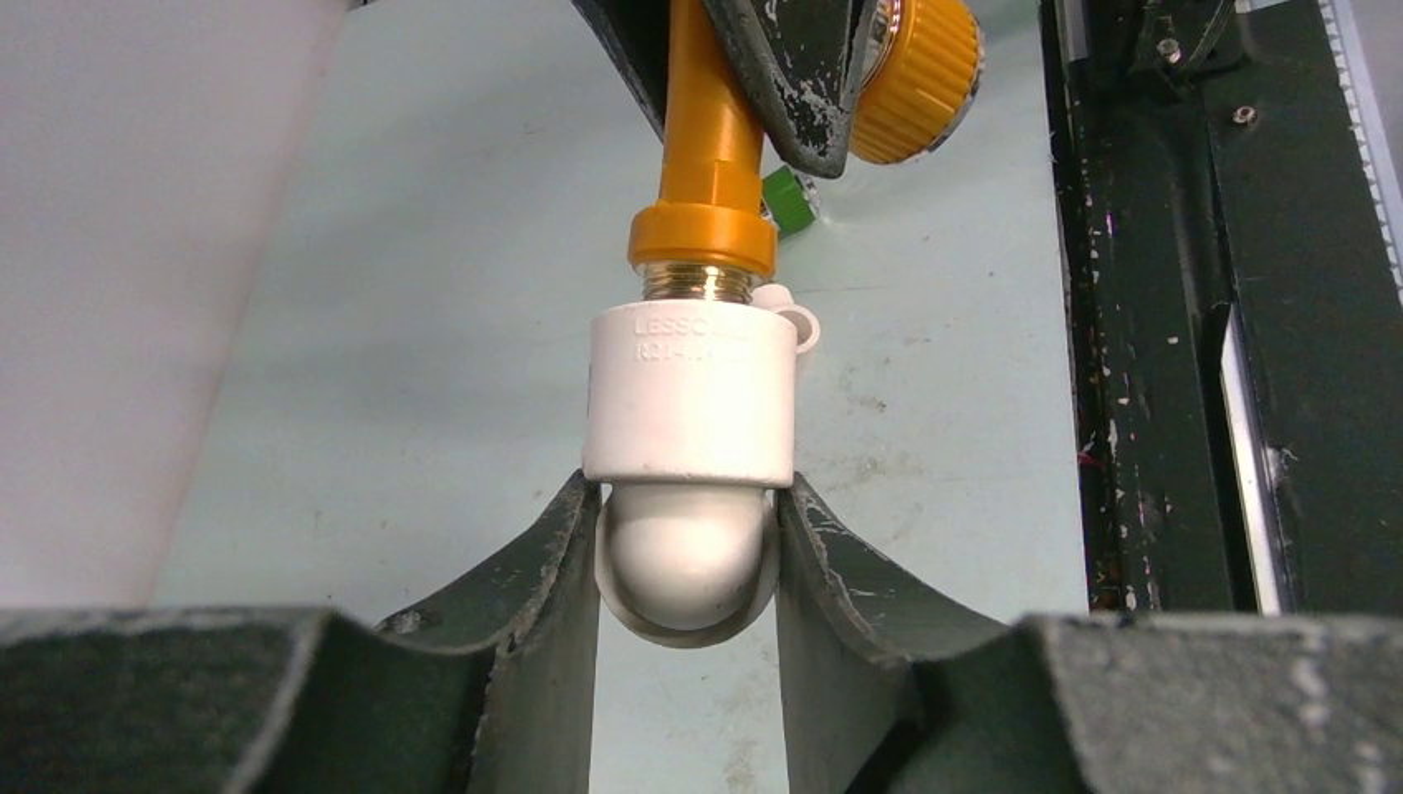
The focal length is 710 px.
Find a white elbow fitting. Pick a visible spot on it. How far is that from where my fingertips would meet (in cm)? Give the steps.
Where the fingertips would meet: pixel (695, 483), depth ≈ 14.9 cm
White elbow fitting: pixel (689, 439), depth ≈ 11.0 cm
Ahead = object depth − fingertip depth = 11.0 − 14.9 = -3.9 cm
Right of the fingertips ≈ 0.0 cm
Down from the fingertips ≈ -1.1 cm
Total distance = √(ahead² + right² + down²) = √((-3.9)² + 0.0² + (-1.1)²) = 4.1 cm
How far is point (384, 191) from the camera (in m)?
0.662
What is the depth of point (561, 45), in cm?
62.8
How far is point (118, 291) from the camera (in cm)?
60.3
